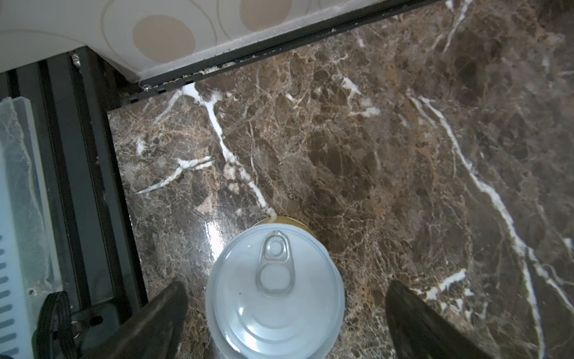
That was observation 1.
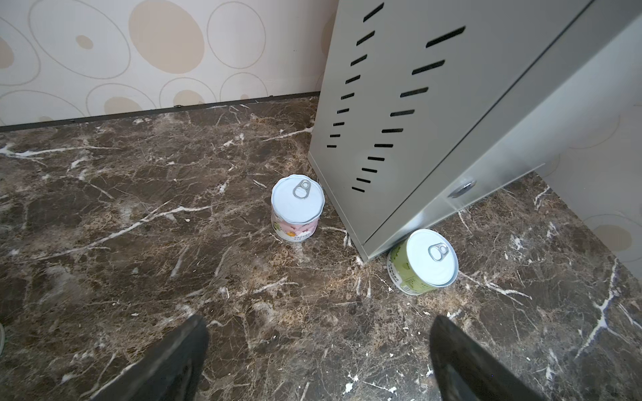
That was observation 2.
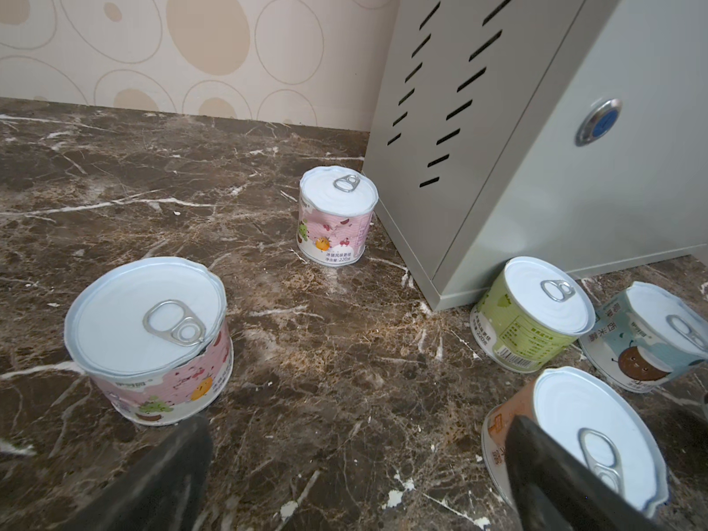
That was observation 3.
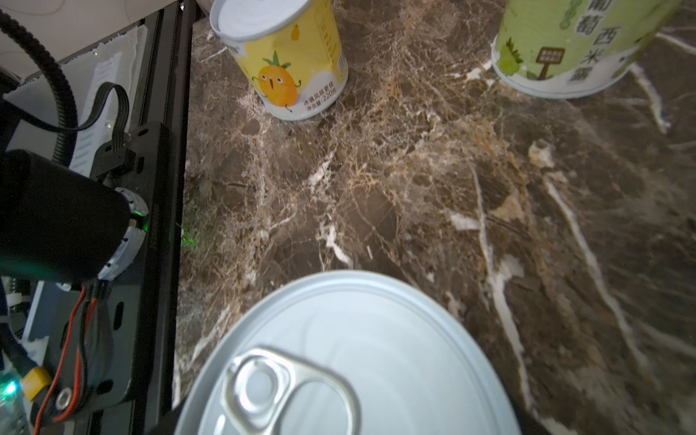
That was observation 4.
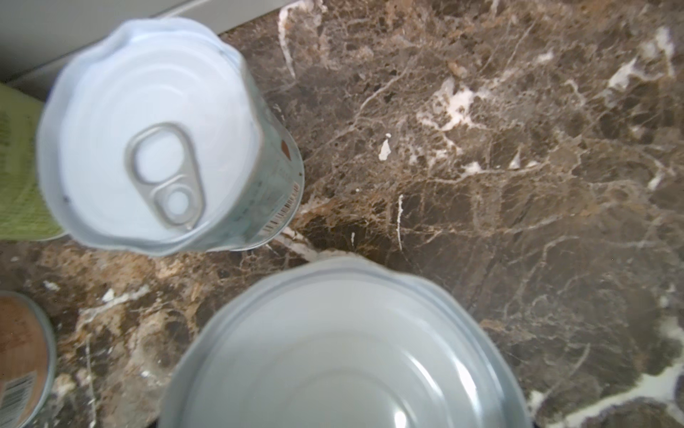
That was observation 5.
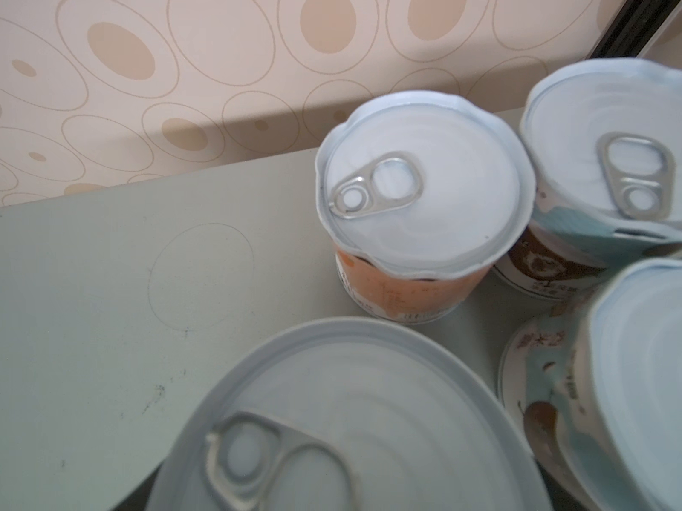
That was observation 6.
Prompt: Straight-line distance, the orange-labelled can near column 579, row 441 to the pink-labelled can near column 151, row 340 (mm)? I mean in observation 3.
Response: 238 millimetres

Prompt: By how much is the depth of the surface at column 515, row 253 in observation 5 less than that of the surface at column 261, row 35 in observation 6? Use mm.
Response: 178 millimetres

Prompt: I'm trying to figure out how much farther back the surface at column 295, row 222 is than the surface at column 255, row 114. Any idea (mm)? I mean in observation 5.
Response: 57 millimetres

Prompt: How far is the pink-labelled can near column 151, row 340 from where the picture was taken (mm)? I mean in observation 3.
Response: 154 millimetres

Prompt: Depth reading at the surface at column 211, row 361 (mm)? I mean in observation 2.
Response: 258 millimetres

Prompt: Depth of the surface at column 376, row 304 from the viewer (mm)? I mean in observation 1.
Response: 165 millimetres

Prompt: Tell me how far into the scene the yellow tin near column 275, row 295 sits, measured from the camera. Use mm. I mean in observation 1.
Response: 110 millimetres

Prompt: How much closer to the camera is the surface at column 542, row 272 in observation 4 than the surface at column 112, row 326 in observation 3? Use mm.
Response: 40 millimetres

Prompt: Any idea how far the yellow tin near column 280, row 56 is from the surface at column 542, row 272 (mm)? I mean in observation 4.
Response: 176 millimetres

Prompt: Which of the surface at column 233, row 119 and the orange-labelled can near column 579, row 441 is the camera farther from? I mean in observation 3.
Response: the surface at column 233, row 119

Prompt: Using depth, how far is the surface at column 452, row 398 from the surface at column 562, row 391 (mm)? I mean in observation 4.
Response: 74 millimetres

